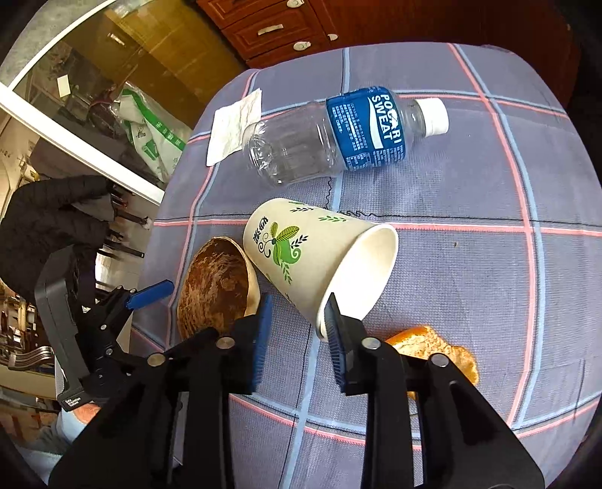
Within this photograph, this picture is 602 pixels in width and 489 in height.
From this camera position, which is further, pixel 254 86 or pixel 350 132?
pixel 254 86

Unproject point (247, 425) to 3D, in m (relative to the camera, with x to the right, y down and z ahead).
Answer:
(-0.046, 0.163, 0.157)

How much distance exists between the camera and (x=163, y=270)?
27.6 cm

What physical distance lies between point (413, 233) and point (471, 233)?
0.154 ft

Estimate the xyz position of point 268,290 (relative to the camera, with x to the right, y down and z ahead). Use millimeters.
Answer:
(-25, 40, 190)

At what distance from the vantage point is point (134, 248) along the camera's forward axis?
131.0 cm

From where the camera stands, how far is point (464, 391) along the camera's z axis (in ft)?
0.16

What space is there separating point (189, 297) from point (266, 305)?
12.4 centimetres

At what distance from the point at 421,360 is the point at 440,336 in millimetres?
72

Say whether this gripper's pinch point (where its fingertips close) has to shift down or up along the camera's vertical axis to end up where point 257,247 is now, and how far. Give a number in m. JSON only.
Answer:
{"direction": "up", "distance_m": 0.034}

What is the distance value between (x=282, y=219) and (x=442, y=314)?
124mm

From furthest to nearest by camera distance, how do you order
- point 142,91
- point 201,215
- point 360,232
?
point 142,91 > point 201,215 > point 360,232

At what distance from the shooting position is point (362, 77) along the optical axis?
22.8cm

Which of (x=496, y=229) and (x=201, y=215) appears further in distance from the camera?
(x=201, y=215)

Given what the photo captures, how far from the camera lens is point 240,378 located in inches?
2.55

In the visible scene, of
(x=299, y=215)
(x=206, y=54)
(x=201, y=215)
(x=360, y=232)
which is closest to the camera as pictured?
(x=360, y=232)

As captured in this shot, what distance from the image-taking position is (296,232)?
0.423ft

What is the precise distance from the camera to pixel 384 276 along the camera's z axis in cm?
14.4

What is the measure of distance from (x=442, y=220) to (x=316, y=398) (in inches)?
6.34

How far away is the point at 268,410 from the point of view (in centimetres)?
15.5

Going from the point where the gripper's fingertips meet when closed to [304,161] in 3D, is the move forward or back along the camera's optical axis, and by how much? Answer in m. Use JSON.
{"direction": "forward", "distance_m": 0.038}

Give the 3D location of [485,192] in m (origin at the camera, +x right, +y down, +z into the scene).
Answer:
(0.148, -0.040, 0.136)

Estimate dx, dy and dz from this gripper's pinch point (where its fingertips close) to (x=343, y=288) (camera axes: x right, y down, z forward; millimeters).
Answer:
(28, -7, 18)

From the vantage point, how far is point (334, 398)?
13.9 cm

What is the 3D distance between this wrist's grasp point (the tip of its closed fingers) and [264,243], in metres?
0.05

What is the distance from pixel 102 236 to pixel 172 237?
1.03 metres

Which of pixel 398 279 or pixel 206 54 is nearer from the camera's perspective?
pixel 398 279
